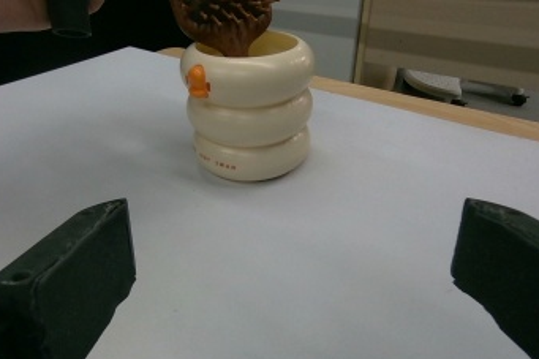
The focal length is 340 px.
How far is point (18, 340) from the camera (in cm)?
5.7
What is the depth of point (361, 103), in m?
0.40
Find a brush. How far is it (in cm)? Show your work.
Pixel: (223, 19)
Edge pixels: (180, 28), (266, 28)
Size in pixels = 266 − 180 = 86 px
Real size ≈ 6.5 cm
Distance from the camera = focal length × real size / size in pixels = 340 × 6.5 / 86 = 25.7 cm
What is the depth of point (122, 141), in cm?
34.5
